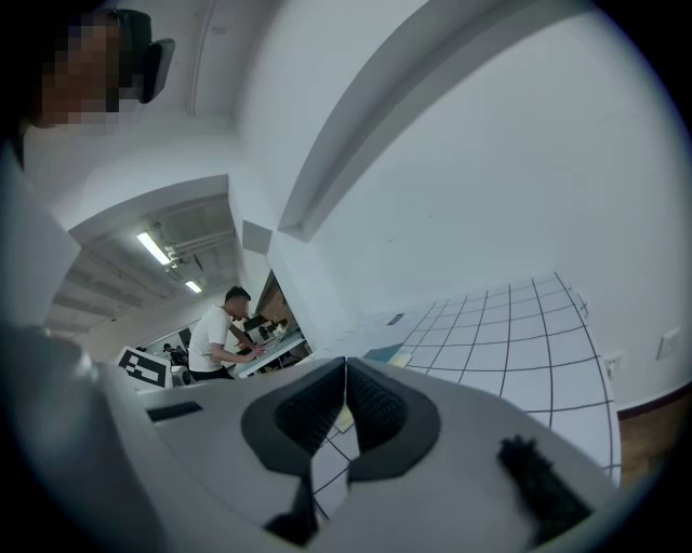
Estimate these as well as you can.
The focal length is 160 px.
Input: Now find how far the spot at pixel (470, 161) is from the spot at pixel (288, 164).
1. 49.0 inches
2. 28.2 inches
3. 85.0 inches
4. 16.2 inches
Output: 2
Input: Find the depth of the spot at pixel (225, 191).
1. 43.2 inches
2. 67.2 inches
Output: 1
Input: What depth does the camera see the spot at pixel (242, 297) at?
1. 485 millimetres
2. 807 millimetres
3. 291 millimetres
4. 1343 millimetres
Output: 4
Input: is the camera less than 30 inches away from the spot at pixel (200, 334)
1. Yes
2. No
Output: 2
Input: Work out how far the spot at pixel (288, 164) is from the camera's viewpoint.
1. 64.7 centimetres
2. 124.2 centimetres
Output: 1
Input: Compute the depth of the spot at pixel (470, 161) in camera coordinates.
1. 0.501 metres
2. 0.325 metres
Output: 2
